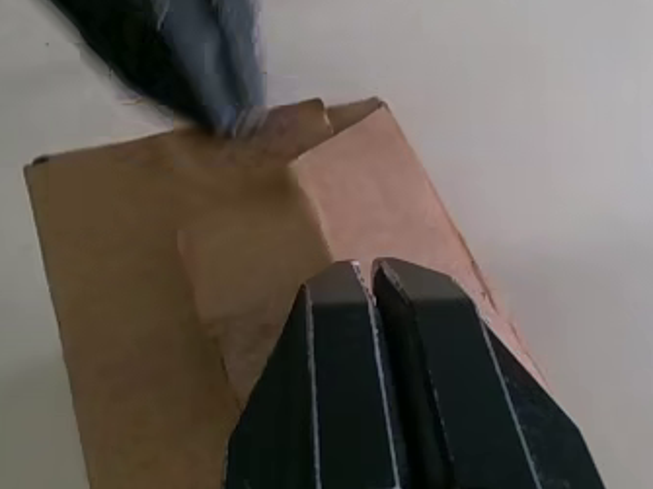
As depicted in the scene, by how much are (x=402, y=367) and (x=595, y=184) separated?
0.524ft

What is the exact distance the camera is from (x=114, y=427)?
109mm

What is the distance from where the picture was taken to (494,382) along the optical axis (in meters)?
0.070

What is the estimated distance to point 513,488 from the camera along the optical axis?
61 mm

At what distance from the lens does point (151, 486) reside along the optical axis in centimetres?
10.3

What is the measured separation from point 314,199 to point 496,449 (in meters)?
0.060

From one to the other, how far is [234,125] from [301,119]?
0.020 meters

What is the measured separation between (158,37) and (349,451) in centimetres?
7.5

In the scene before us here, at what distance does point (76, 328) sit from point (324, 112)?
0.185 feet

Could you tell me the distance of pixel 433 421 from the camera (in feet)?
0.220

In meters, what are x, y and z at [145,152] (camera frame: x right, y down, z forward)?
(-0.032, -0.016, 0.135)

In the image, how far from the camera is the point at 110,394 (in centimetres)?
11.2

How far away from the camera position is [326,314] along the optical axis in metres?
0.079

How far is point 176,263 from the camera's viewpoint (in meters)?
0.120

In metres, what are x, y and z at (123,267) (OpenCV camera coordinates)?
(-0.033, 0.004, 0.123)

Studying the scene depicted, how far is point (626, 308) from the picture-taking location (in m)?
0.194

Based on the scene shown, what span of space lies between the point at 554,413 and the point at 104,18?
8.8 cm

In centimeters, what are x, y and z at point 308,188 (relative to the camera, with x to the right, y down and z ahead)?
(-0.3, -0.9, 11.8)
